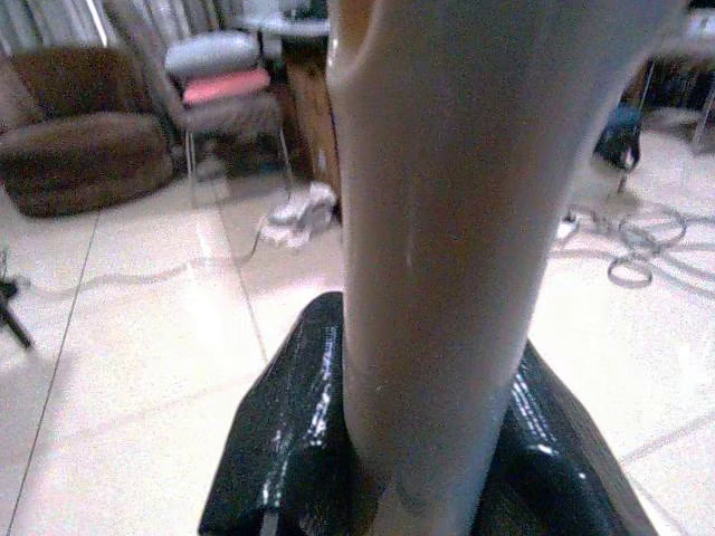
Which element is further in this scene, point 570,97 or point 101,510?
point 101,510

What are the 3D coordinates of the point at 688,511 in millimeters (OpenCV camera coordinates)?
(537, 399, 740)

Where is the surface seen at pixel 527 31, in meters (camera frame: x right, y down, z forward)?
(0.016, -0.023, 0.043)

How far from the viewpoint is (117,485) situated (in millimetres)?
860

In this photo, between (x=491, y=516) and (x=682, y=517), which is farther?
(x=682, y=517)

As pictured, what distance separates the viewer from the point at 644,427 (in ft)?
2.811

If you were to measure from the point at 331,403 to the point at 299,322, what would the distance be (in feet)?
0.087

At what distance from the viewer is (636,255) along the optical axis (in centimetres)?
125.5

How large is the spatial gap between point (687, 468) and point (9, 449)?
1321 millimetres

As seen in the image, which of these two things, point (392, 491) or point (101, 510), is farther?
point (101, 510)

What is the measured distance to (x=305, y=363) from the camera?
0.214 feet

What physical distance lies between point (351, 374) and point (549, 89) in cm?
3.9

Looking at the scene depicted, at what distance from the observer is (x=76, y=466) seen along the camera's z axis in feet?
2.951

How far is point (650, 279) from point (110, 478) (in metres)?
1.329

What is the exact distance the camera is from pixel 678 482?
775mm

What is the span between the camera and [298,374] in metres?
0.063

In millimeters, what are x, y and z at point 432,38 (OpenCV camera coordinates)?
(7, -23, 45)

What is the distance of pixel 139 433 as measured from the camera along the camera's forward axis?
949mm

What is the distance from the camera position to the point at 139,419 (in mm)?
978
